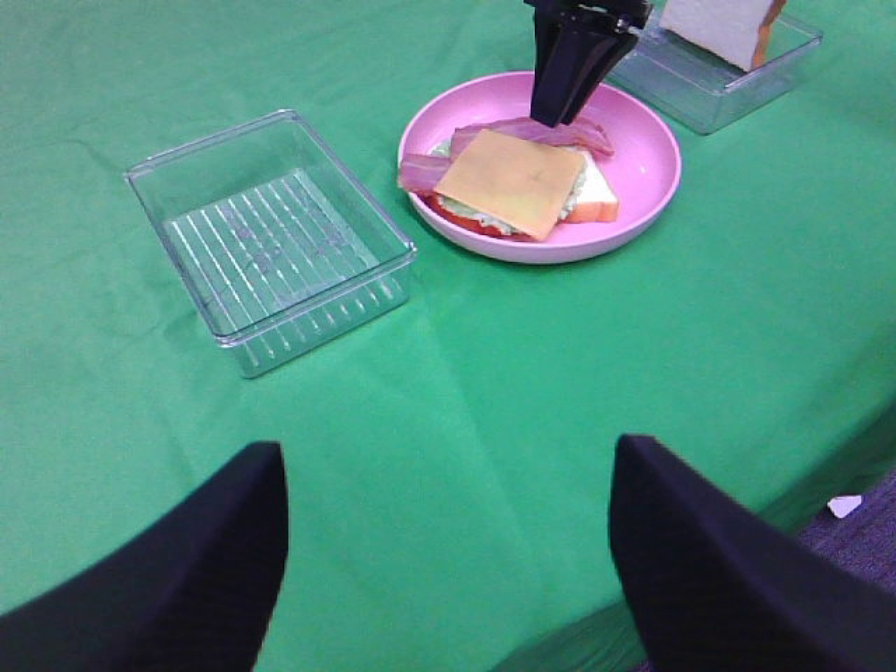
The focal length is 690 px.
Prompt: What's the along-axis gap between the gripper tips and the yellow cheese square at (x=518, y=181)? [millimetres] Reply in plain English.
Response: Something like 394 mm.

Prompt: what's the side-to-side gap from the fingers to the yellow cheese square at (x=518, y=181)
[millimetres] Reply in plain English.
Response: 58 mm right to line up with the yellow cheese square at (x=518, y=181).

